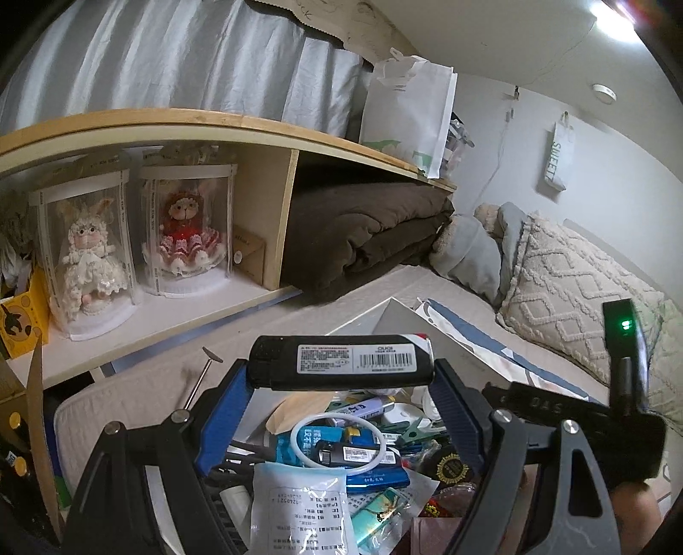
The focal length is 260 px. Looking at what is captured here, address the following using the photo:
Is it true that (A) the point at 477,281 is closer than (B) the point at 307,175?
No

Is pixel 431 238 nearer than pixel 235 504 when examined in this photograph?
No

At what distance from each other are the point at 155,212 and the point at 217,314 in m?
0.192

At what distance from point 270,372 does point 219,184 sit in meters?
0.380

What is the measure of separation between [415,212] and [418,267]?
278mm

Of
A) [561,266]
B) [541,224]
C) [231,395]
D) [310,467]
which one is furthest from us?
[541,224]

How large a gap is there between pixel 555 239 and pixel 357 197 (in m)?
0.618

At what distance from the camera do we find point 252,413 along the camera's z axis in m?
0.184

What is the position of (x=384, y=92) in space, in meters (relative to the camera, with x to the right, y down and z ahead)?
(0.145, -0.627, 0.635)

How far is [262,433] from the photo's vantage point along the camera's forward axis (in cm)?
20.1

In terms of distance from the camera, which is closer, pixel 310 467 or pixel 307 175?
pixel 310 467

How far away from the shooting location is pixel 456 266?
0.785m

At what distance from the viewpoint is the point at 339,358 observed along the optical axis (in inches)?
4.21

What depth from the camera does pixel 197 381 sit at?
0.913ft

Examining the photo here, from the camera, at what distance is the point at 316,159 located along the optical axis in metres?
0.624

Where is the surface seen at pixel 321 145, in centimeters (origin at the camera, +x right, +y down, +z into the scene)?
(-2.8, -23.8, 37.6)

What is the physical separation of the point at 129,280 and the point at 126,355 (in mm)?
114

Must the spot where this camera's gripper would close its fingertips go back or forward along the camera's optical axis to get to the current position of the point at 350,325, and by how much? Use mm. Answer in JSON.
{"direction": "forward", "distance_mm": 112}

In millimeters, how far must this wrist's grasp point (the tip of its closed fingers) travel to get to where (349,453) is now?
106

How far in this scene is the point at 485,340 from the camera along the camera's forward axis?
0.509 m

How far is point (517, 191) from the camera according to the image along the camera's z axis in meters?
0.928

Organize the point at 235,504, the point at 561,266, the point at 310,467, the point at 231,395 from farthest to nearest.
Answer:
the point at 561,266, the point at 310,467, the point at 235,504, the point at 231,395

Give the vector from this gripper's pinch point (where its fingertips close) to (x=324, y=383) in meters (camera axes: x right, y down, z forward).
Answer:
(-0.006, 0.002, -0.028)

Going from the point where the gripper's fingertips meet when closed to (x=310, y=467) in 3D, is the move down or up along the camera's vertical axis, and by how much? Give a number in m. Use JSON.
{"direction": "down", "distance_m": 0.094}

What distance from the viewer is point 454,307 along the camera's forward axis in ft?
2.198

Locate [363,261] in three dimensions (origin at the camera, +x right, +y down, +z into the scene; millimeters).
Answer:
(47, -62, 502)

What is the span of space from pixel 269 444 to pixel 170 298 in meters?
0.306
